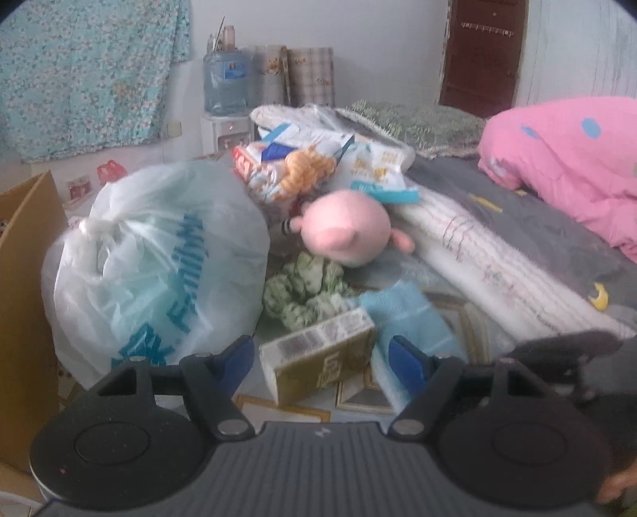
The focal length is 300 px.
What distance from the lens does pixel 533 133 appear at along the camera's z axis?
0.457 m

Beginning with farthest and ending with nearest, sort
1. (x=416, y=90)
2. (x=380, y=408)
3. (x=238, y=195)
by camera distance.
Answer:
(x=416, y=90)
(x=238, y=195)
(x=380, y=408)

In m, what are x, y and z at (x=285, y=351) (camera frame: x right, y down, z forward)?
(-0.020, 0.046, 0.172)

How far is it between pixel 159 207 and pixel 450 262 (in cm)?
27.4

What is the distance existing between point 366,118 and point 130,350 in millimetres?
644

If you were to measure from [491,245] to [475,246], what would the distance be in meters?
0.018

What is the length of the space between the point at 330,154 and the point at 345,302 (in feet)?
0.597

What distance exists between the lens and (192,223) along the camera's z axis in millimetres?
208

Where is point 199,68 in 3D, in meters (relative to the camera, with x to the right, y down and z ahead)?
(-0.709, -1.198, 1.351)

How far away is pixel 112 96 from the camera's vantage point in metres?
1.152

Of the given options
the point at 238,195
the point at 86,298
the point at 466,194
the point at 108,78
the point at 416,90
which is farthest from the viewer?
the point at 416,90

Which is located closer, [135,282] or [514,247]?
[135,282]

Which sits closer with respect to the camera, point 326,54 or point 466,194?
point 466,194

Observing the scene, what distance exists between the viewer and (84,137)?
1.177m

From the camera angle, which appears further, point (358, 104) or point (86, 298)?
point (358, 104)

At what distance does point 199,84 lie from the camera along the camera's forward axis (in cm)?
141.1

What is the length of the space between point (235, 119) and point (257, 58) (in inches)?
16.11

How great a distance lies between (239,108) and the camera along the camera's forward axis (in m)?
1.457

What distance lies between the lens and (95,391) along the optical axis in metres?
0.065

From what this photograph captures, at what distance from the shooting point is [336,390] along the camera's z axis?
20.6cm

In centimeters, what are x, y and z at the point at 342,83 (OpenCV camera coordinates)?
(15.9, -135.3, 182.4)

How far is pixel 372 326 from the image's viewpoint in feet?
0.620

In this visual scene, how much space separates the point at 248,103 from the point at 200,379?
1802 mm
